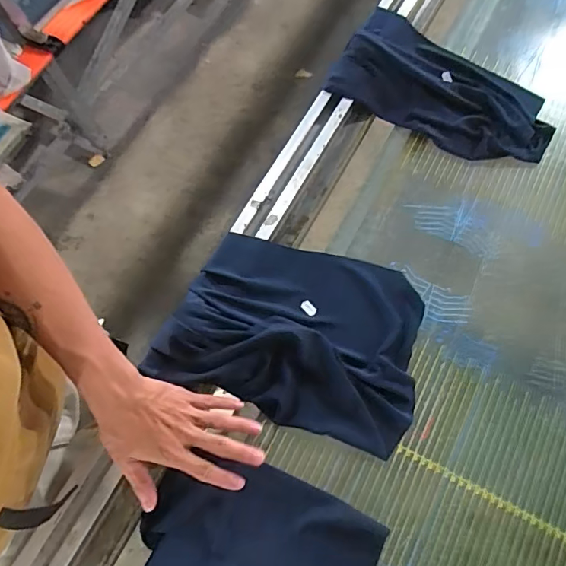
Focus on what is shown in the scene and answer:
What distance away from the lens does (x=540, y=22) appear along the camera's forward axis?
802mm

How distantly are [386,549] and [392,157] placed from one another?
0.531 metres

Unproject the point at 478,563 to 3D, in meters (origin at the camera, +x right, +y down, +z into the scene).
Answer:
(0.224, 0.319, 0.527)

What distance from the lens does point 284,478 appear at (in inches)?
22.04

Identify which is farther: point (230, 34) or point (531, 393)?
point (230, 34)

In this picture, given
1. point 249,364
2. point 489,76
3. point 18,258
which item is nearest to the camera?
point 18,258

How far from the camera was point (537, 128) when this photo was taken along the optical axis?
711mm

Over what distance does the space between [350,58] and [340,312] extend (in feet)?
1.337

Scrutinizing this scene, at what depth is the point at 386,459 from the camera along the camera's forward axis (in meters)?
0.557

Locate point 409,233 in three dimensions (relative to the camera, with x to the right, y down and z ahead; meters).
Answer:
(0.185, -0.073, 0.663)

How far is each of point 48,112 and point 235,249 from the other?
131.1cm

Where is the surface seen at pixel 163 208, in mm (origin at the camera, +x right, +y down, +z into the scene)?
(-393, -249, 1565)

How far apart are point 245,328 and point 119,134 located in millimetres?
1511

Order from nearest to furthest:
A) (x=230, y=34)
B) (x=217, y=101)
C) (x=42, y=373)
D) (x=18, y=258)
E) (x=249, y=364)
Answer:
(x=18, y=258)
(x=42, y=373)
(x=249, y=364)
(x=217, y=101)
(x=230, y=34)

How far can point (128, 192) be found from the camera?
158.6 cm

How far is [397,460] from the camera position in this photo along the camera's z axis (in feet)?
1.843

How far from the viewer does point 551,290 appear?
61.4 cm

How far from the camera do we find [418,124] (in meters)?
0.711

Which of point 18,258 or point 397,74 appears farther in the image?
point 397,74

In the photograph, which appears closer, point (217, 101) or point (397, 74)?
point (397, 74)

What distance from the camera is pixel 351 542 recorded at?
531 millimetres

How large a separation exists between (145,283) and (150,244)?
5.31 inches

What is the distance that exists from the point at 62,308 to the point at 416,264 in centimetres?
43.7
